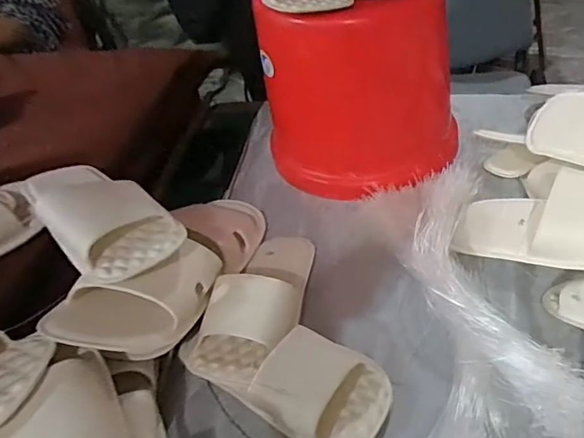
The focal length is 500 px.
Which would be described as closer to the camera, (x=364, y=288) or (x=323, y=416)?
(x=323, y=416)

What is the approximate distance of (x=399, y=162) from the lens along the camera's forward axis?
0.67 meters

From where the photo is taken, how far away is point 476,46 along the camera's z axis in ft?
4.44

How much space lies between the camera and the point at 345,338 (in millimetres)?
536

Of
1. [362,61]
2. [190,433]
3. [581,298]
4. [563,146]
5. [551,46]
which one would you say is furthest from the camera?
[551,46]

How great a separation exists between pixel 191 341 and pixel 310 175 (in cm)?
28.2

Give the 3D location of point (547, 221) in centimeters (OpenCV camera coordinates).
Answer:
(26.4, 0.2, 47.7)

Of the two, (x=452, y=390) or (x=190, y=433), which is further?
(x=190, y=433)

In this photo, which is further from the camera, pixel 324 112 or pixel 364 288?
pixel 324 112

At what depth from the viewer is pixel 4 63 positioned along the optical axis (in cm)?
91.5

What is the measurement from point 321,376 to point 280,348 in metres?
0.05

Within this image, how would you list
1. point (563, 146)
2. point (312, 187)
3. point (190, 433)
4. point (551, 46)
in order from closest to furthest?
point (190, 433)
point (563, 146)
point (312, 187)
point (551, 46)

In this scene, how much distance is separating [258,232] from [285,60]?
222 millimetres

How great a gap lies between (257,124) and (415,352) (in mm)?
524

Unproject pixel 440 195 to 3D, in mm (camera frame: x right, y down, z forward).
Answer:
(196, -31, 634)

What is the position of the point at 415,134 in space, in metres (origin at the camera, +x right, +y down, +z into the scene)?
(0.169, -0.115, 0.666)

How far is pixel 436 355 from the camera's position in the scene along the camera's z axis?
487 millimetres

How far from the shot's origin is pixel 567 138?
1.836 ft

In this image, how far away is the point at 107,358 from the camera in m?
0.50

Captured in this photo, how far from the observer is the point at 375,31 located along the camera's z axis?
24.00 inches

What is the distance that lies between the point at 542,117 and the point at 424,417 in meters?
0.40

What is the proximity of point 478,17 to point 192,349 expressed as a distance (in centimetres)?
119.2

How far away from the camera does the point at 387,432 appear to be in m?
0.45
